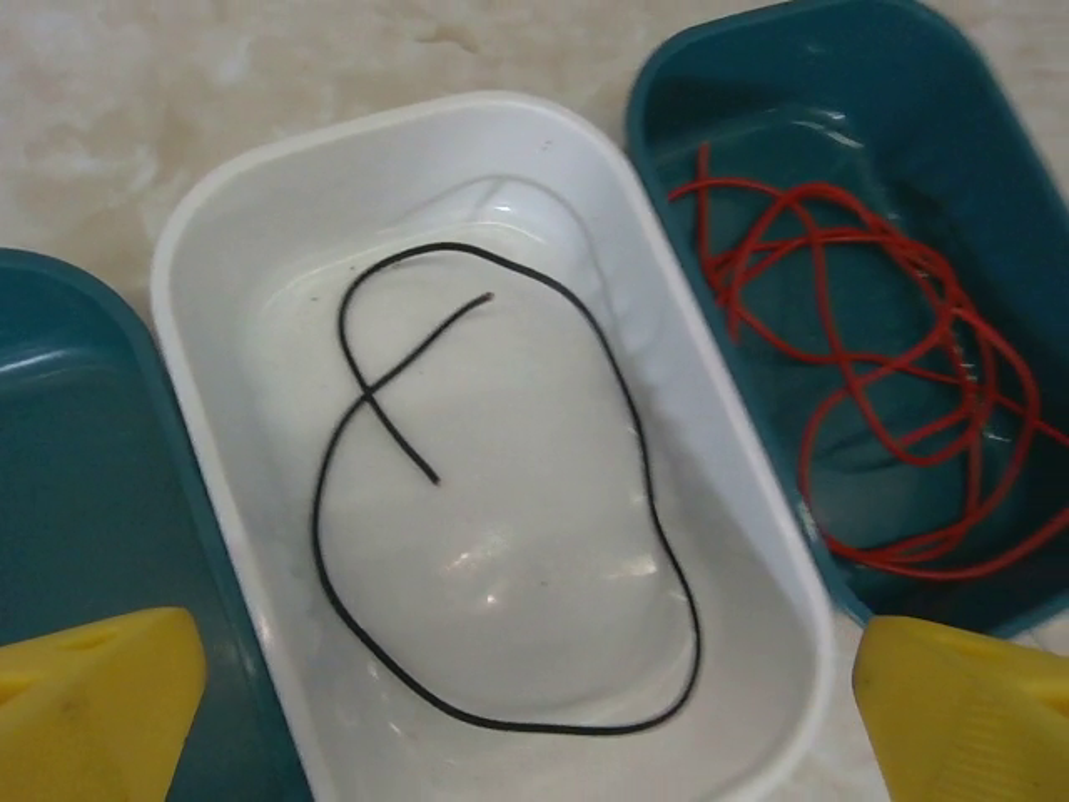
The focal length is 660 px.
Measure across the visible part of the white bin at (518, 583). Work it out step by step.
Actual span: about 16.3 cm
Edges: (236, 567), (735, 394)
Apparent span = sqrt((735 - 236)^2 + (567 - 394)^2) = 528 px
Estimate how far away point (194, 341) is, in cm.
20.5
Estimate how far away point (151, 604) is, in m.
0.235
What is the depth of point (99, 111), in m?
0.271
